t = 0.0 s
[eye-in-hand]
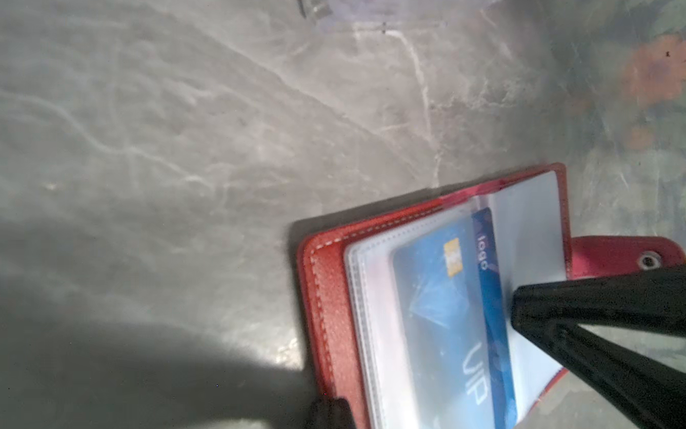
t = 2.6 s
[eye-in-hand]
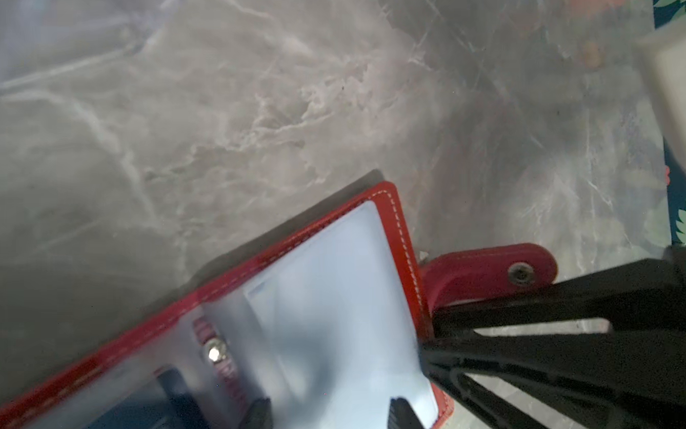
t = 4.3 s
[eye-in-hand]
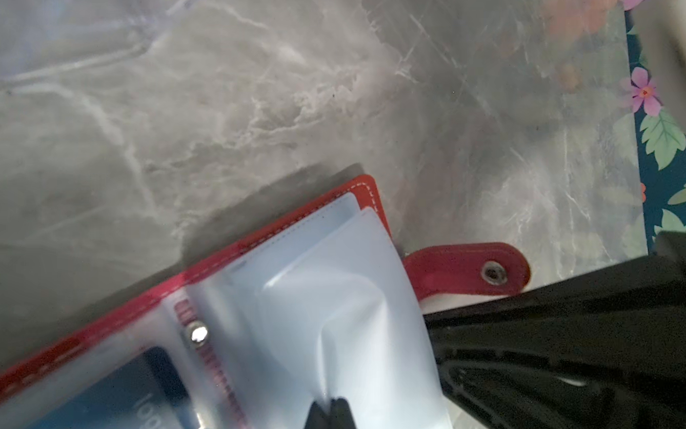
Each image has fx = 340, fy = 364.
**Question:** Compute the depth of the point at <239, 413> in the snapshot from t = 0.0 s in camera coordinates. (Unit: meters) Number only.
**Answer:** 0.086

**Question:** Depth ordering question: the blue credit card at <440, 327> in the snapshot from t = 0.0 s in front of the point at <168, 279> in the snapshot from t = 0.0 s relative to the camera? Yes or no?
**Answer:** No.

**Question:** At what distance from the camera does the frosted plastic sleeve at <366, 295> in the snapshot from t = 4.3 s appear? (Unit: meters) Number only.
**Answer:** 0.116

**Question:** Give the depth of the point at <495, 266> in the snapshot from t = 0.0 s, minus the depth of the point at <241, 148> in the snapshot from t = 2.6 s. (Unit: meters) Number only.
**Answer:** 0.032

